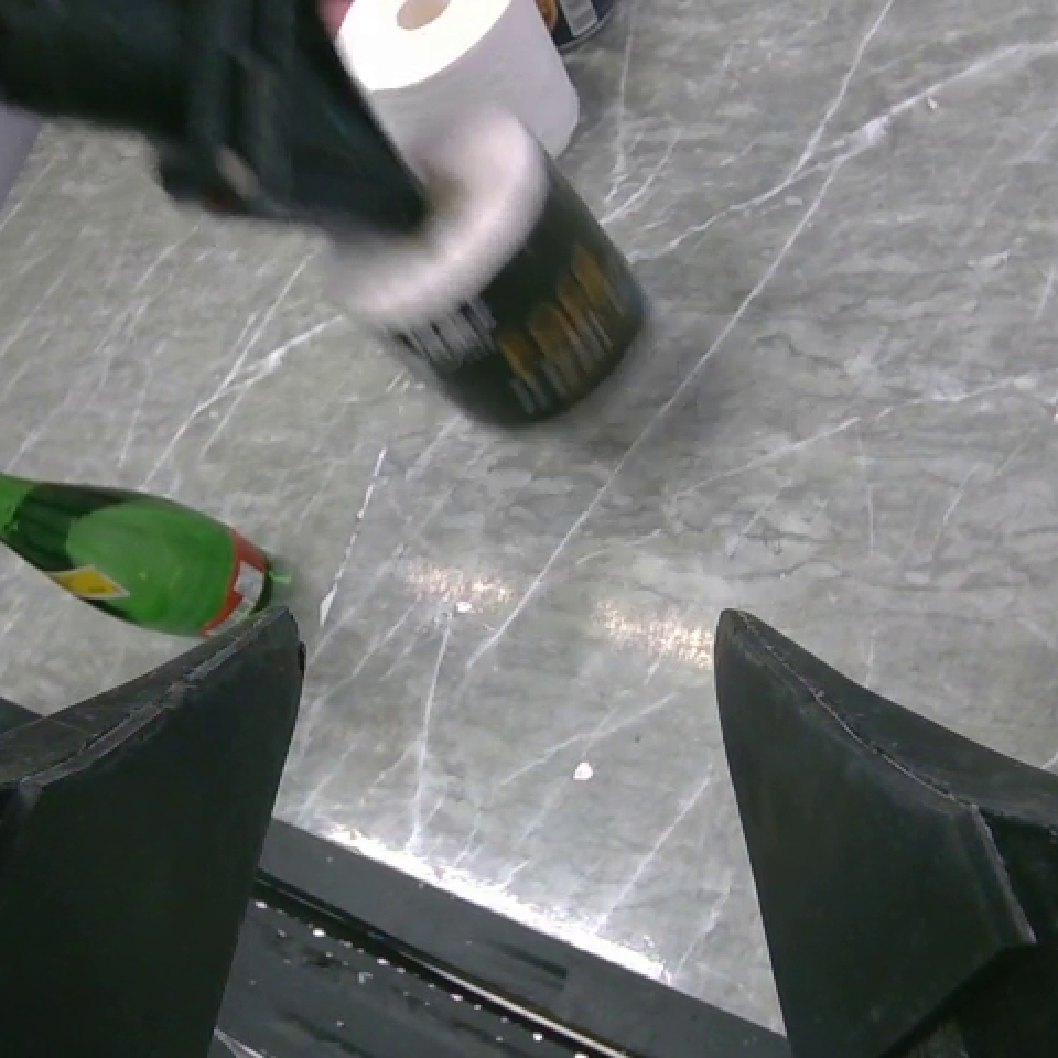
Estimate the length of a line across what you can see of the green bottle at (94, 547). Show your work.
Real size ≈ 5.5 cm
Edge pixels: (76, 596), (118, 489)
Size in pixels = √((118 − 76)² + (596 − 489)²) = 115 px
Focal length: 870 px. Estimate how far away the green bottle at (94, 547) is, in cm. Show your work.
Depth = focal length × real size ÷ size in pixels = 870 × 5.5 ÷ 115 = 41.6 cm
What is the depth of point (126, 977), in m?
0.088
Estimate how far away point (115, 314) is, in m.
0.656
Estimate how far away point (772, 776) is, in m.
0.113
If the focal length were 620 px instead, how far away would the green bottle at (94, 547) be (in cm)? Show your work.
Depth = focal length × real size ÷ size in pixels = 620 × 5.5 ÷ 115 = 29.7 cm
